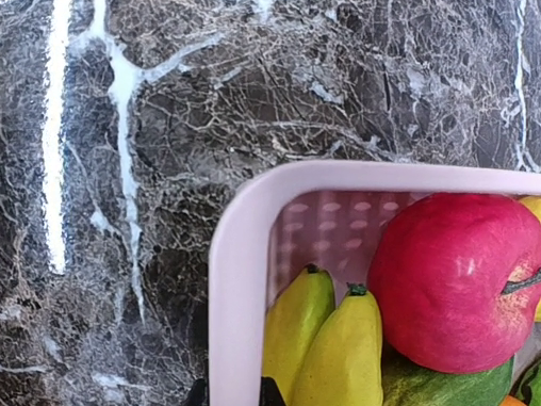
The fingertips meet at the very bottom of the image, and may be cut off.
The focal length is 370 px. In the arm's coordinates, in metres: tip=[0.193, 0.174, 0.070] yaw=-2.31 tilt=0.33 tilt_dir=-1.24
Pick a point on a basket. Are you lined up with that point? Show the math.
Basket: at (322, 212)
Going straight down, the gripper lands at: (234, 393)
Gap right in the image ≈ 0.044 m
Gap up in the image ≈ 0.043 m
Image right, in the arm's axes = (cos(yaw), sin(yaw)) = (cos(-2.31), sin(-2.31)) = (-0.674, -0.739)
Image up, in the arm's axes = (-sin(yaw), cos(yaw)) = (0.739, -0.674)
Move = gap right × image right + gap up × image up = 0.044 × (-0.674, -0.739) + 0.043 × (0.739, -0.674) = (0.002, -0.061) m
Target = tip + move = (0.193, 0.174) + (0.002, -0.061) = (0.195, 0.113) m
Length of the move = √(0.002² + (-0.061)²) = 0.061 m
Lined up (within 0.02 m)? 0.061 ≥ 0.02, so no
